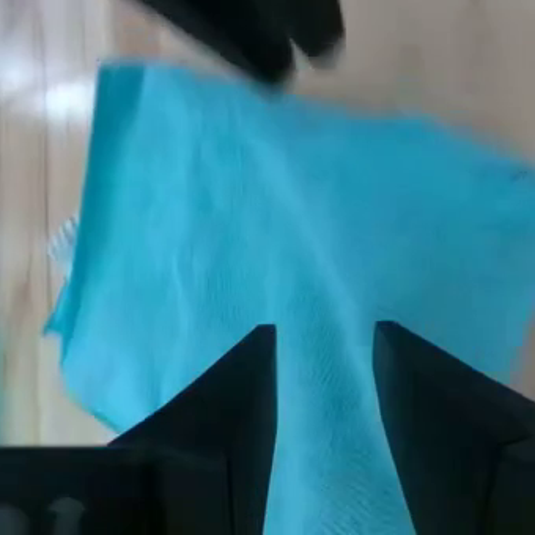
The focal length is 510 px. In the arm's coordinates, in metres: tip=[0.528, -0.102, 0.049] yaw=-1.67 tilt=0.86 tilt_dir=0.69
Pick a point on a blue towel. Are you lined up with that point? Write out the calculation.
Blue towel: pixel (302, 236)
Spot straight below the gripper: (411, 351)
Gap right in the image ≈ -0.033 m
Gap up in the image ≈ 0.037 m
Image right, in the arm's axes = (cos(yaw), sin(yaw)) = (cos(-1.67), sin(-1.67)) = (-0.099, -0.995)
Image up, in the arm's axes = (-sin(yaw), cos(yaw)) = (0.995, -0.099)
Move = gap right × image right + gap up × image up = -0.033 × (-0.099, -0.995) + 0.037 × (0.995, -0.099) = (0.040, 0.029) m
Target = tip + move = (0.528, -0.102) + (0.040, 0.029) = (0.568, -0.073) m
Length of the move = √(0.040² + 0.029²) = 0.049 m
Lined up (within 0.02 m)? 0.049 ≥ 0.02, so no
